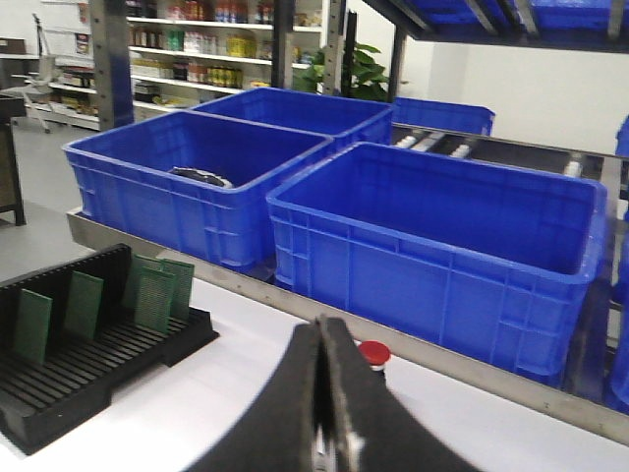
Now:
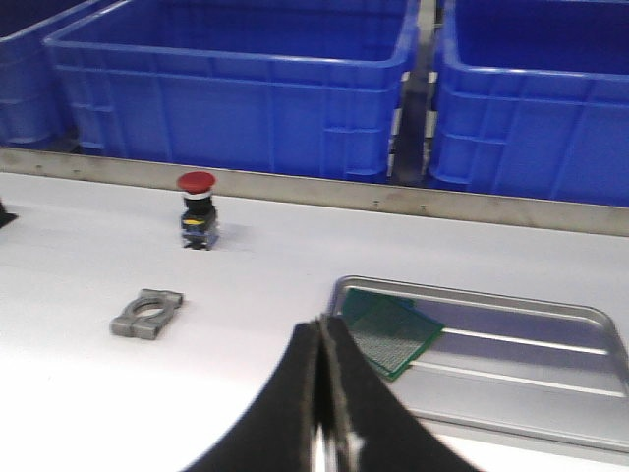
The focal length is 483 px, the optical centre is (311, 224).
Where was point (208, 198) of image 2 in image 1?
[382, 370]
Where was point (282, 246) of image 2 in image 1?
[439, 432]
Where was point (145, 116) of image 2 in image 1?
[333, 269]
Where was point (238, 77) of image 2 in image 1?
[423, 257]
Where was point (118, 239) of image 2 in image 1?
hidden
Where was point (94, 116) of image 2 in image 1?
[291, 259]
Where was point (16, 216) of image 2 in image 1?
[218, 335]
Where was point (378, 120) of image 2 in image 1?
[559, 325]
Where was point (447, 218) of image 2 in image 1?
[625, 441]
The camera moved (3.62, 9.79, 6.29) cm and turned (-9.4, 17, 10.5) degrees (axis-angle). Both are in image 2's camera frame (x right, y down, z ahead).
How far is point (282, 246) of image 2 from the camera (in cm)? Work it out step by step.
In image 1: (439, 432)
Lens distortion: small
Corrected for the turn = (439, 432) rotated by (9.4, -17, -10.5) degrees = (316, 326)
Parallax in y = 326 - 246 = 80 px
Pixels from centre = 326 - 224 = 102 px
Depth = (focal length × move down - pixels from centre × move ahead) / parallax = (483 × 9.79 - 102 × 6.29) / 80 = (4728.57 - 641.58) / 80 = 4086.99 / 80 = 51.1 cm
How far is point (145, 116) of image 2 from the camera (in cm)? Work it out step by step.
In image 1: (333, 269)
Lens distortion: small
Corrected for the turn = (333, 269) rotated by (9.4, -17, -10.5) degrees = (188, 198)
Parallax in y = 198 - 116 = 82 px
Pixels from centre = 198 - 224 = -26 px
Depth = (focal length × move down - pixels from centre × move ahead) / parallax = (483 × 9.79 - (-26) × 6.29) / 82 = (4728.57 - (-163.54)) / 82 = 4892.11 / 82 = 59.7 cm
